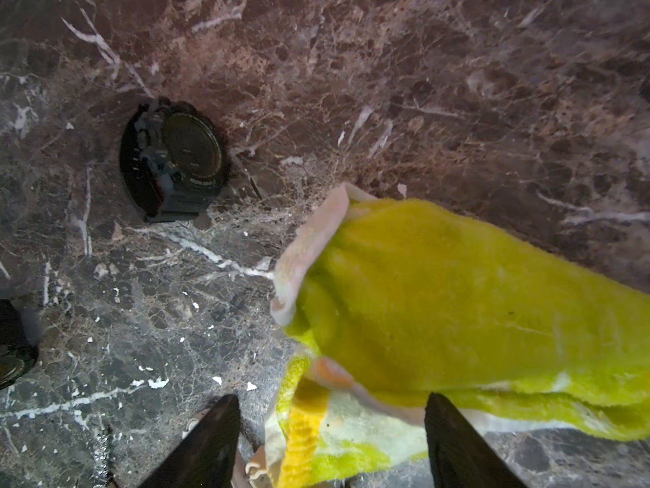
| depth at pixel (x=113, y=57) | 22.8 centimetres |
| pixel (x=103, y=38) depth from viewpoint | 23.0 centimetres |
| camera range to pixel (x=79, y=404) | 24.5 centimetres |
| depth margin pixel (x=109, y=341) over pixel (x=143, y=125) | 7.9 centimetres |
| distance camera to pixel (x=371, y=101) | 16.8 centimetres |
| pixel (x=96, y=469) range from camera | 24.0 centimetres |
